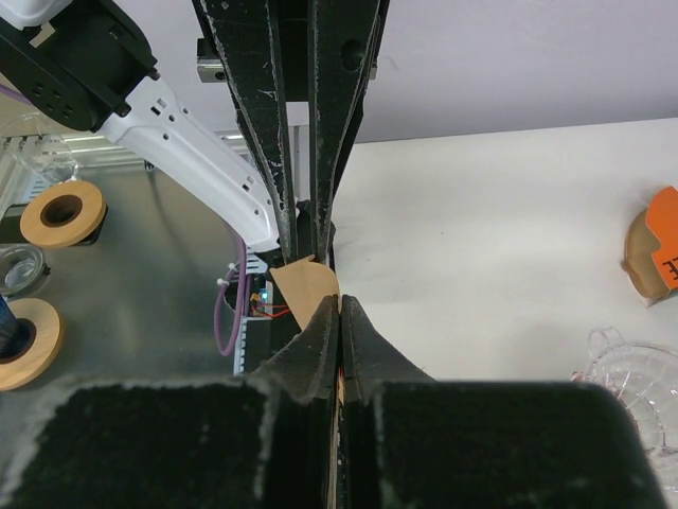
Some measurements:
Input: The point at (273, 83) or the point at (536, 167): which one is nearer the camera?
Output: the point at (273, 83)
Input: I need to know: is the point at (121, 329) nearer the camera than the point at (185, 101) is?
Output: yep
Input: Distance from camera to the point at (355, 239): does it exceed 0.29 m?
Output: yep
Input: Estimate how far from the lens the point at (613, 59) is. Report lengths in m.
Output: 0.660 m
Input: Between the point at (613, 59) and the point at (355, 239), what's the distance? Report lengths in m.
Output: 0.511 m
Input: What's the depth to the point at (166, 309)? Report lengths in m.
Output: 0.568 m
